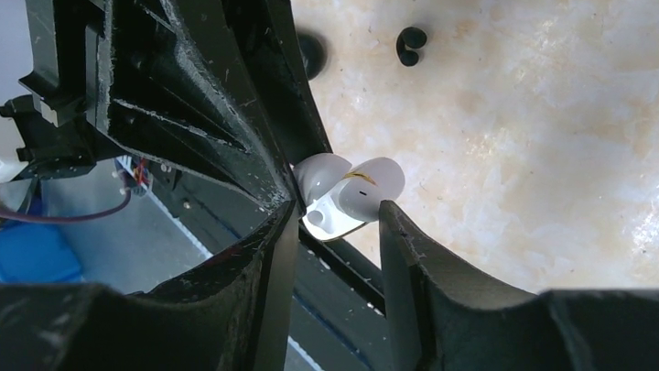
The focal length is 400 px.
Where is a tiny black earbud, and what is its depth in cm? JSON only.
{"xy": [412, 38], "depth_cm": 27.4}
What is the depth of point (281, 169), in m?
0.14
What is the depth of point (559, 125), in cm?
24.4
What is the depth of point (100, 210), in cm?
65.2
